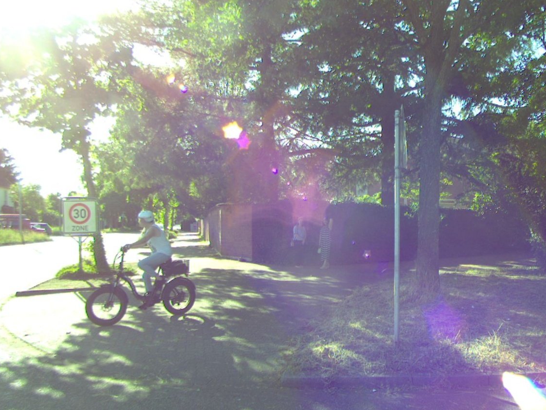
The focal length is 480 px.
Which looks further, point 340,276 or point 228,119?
point 228,119

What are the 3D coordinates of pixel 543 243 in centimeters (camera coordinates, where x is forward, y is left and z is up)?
(1264, -760, -103)

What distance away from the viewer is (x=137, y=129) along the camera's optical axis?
44.3 feet

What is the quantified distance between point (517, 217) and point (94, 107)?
20.2m

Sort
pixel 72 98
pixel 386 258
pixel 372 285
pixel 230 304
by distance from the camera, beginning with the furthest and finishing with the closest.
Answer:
1. pixel 386 258
2. pixel 72 98
3. pixel 372 285
4. pixel 230 304

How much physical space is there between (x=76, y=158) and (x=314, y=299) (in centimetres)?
844

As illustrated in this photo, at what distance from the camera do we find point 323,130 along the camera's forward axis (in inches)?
517

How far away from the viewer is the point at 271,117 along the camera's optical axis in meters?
13.2

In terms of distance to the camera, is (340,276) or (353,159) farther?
(353,159)

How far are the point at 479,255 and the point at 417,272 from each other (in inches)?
477

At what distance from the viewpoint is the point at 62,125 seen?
1354 cm

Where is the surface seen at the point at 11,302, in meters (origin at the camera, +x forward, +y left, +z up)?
(9.84, 4.92, -1.81)

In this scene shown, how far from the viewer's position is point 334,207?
59.4 feet

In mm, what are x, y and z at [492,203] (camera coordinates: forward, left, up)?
(22363, -10743, 114)

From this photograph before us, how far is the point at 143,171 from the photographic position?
41.3 feet

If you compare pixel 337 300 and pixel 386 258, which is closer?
pixel 337 300

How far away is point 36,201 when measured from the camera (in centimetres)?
7428

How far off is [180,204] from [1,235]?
1381cm

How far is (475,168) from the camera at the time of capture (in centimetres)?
2083

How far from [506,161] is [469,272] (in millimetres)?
11965

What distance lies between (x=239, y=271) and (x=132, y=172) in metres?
3.72

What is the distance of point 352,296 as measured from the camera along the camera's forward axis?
8.76 m

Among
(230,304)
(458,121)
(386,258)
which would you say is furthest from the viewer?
(386,258)
